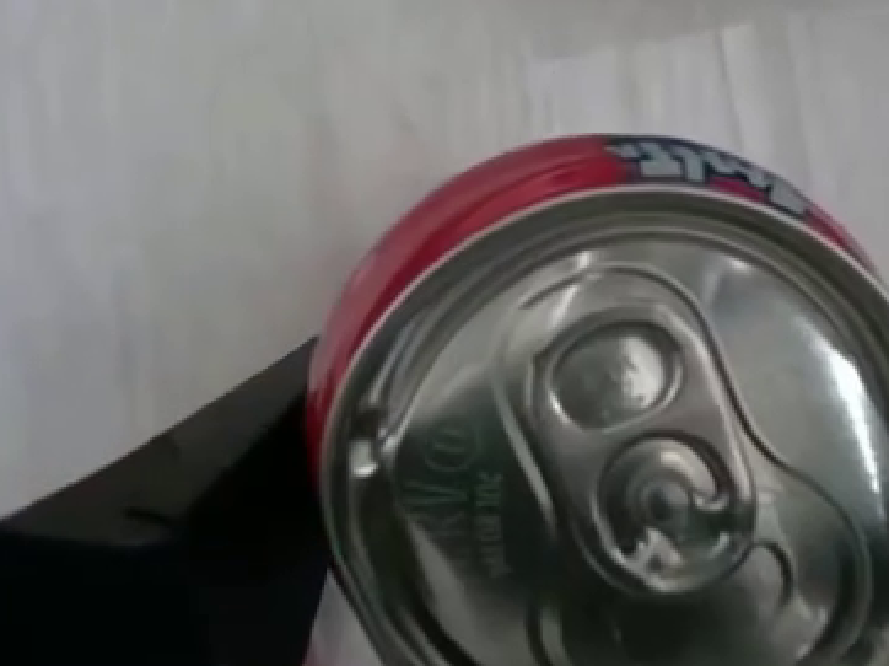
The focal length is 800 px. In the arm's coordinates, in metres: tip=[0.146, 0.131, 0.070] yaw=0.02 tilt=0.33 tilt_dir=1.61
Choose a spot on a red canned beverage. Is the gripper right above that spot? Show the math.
Red canned beverage: pixel (644, 441)
Spot straight below the gripper: (618, 370)
Error right in the image ≈ -0.001 m
Error up in the image ≈ 0.001 m
Image right, in the arm's axes = (cos(yaw), sin(yaw)) = (cos(0.02), sin(0.02)) = (1.000, 0.020)
Image up, in the arm's axes = (-sin(yaw), cos(yaw)) = (-0.020, 1.000)
Move = error right · image right + error up · image up = -0.001 · (1.000, 0.020) + 0.001 · (-0.020, 1.000) = (-0.001, 0.001) m
Goal = tip + move = (0.146, 0.131) + (-0.001, 0.001) = (0.145, 0.132) m
Distance to move = √((-0.001)² + 0.001²) = 0.001 m
Lined up (within 0.02 m)? 0.001 < 0.02, so yes
